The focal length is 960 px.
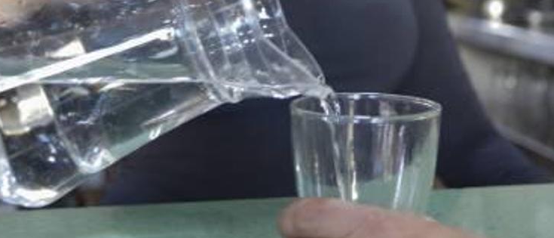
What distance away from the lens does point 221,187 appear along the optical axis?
989 mm

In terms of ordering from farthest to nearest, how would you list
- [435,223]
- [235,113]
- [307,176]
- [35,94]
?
[235,113] → [35,94] → [307,176] → [435,223]

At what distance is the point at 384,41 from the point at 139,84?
472 millimetres

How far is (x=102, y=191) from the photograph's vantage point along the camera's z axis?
142 centimetres

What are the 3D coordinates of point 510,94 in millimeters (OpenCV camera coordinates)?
(679, -70, 2763)

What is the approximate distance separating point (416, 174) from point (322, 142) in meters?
0.05

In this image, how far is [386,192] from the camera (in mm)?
502

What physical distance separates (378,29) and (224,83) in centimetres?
49

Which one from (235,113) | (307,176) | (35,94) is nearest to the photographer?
(307,176)

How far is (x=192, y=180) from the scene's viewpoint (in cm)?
99

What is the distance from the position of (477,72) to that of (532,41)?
2.10ft

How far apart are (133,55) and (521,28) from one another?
2031mm

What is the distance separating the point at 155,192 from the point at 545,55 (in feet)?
4.90

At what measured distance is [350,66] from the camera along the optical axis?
1.02m

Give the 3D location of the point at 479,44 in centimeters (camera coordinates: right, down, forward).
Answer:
(57, -21, 269)

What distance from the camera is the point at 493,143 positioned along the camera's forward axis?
1.02 meters

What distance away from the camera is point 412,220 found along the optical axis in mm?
430

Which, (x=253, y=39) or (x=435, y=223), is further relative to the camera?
(x=253, y=39)

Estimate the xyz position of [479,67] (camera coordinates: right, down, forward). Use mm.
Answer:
(622, -157, 2921)

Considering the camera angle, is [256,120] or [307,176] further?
[256,120]

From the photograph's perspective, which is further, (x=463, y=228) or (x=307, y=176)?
(x=463, y=228)

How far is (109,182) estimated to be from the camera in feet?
3.63

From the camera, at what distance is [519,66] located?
2.68 meters
